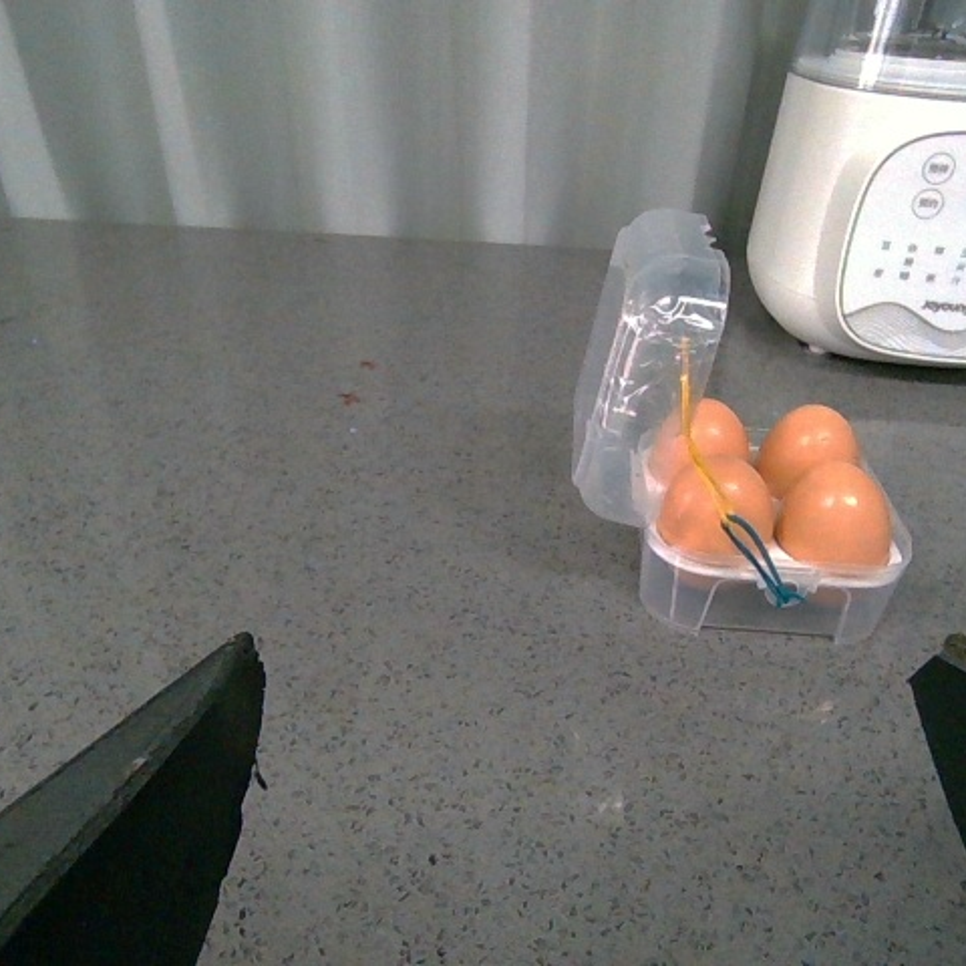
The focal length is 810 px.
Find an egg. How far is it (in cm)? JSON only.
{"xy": [834, 514], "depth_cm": 29.0}
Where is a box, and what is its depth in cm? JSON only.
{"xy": [665, 300], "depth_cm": 25.1}
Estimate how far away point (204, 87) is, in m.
0.690
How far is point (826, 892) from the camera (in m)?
0.222
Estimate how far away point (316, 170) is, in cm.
72.6
